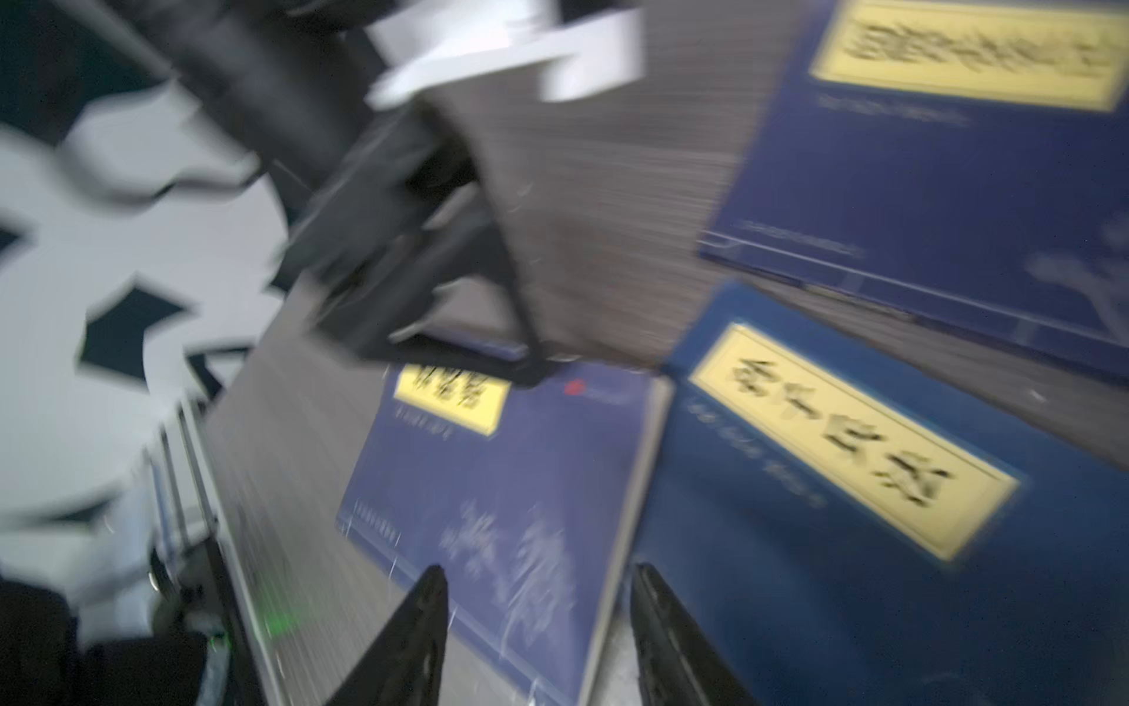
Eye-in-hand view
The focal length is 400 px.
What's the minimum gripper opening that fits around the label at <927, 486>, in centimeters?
~3.1 centimeters
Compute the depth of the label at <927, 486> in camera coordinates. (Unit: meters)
~0.125 meters
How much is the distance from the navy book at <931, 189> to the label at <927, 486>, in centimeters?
~11.0 centimeters
